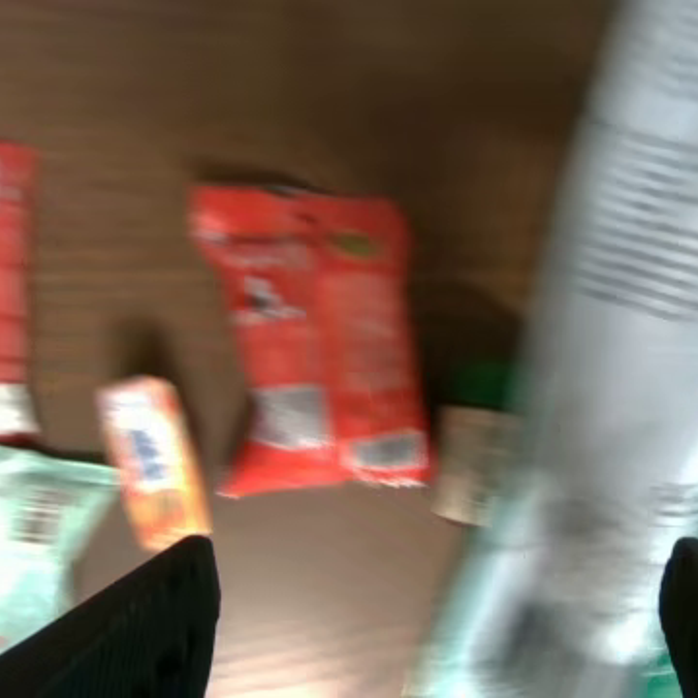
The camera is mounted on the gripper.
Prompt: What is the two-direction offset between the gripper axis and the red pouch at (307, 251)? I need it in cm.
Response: 6.5 cm to the left, then 2.4 cm down

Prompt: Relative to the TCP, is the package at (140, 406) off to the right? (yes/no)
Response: No

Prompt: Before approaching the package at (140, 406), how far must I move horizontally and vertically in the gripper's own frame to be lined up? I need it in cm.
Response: 13.0 cm to the left, then 7.2 cm down

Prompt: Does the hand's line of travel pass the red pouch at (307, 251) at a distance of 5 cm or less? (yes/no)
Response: No

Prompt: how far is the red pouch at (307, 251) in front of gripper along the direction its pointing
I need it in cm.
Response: 24.0 cm

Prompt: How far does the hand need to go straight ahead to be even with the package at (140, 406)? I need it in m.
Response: 0.167 m

